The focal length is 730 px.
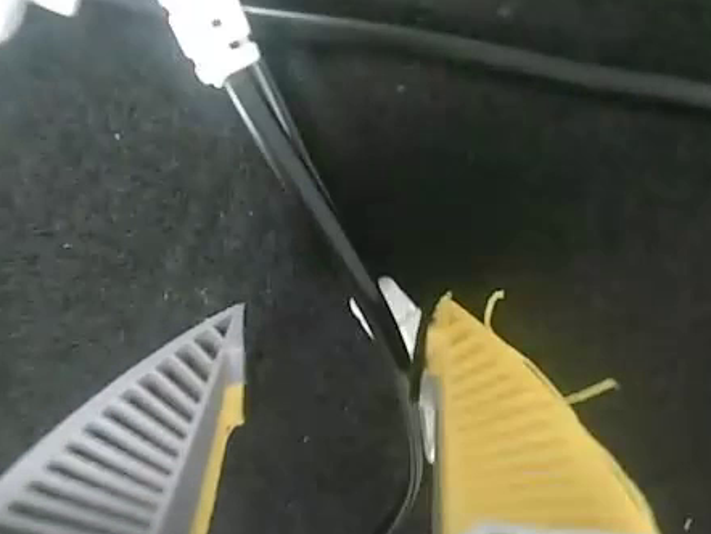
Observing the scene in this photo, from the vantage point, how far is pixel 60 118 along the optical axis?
4.58 inches

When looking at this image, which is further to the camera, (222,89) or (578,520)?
(222,89)

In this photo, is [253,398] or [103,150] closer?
[103,150]

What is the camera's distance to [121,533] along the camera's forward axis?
82 mm

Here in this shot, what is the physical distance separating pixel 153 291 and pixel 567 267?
0.251ft

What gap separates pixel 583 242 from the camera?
0.440 feet

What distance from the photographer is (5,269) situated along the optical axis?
131mm

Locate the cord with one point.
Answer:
(312, 188)

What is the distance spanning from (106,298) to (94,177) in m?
0.025

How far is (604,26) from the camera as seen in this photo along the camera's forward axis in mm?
114

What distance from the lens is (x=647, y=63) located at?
118 mm

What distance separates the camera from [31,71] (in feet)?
0.369

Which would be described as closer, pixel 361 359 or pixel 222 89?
pixel 222 89

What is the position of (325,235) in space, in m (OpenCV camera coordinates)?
(-0.005, -0.006, 0.128)

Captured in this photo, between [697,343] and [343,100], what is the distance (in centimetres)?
8.5

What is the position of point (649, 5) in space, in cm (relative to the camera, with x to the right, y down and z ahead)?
(4.5, -4.0, 11.3)

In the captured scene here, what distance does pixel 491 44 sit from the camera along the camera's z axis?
11.4 cm
